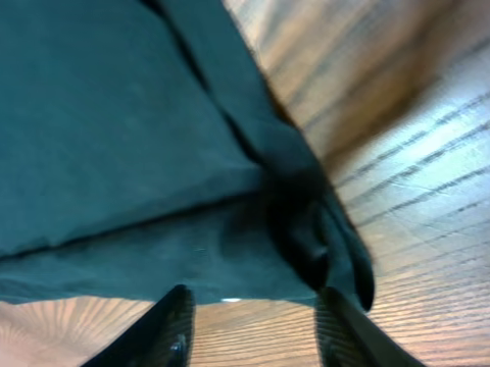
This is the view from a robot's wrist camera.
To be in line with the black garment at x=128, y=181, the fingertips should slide 56 millimetres to the left.
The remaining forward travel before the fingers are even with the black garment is 61 millimetres.
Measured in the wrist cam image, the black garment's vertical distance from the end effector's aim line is 10 millimetres up.
